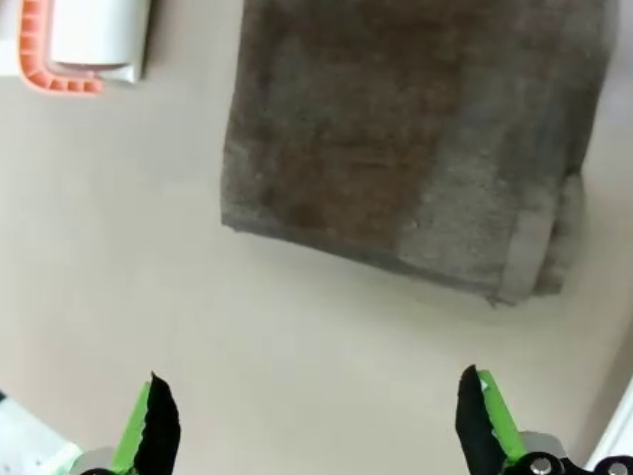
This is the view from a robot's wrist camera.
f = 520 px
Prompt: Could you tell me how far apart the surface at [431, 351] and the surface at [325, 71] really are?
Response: About 14.2 centimetres.

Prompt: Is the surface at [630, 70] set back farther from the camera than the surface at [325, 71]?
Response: No.

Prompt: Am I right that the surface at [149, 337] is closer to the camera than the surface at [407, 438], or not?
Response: No.

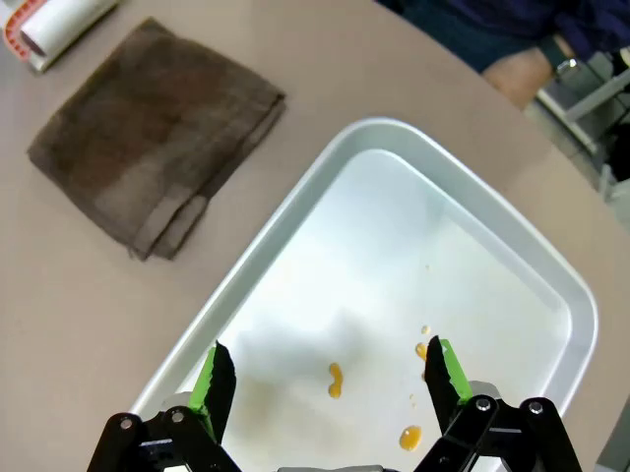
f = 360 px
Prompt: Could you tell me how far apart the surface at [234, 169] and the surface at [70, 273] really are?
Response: About 15.1 centimetres.

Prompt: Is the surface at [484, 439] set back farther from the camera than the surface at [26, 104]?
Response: No.

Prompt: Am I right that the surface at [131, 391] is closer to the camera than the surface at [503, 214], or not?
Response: Yes.

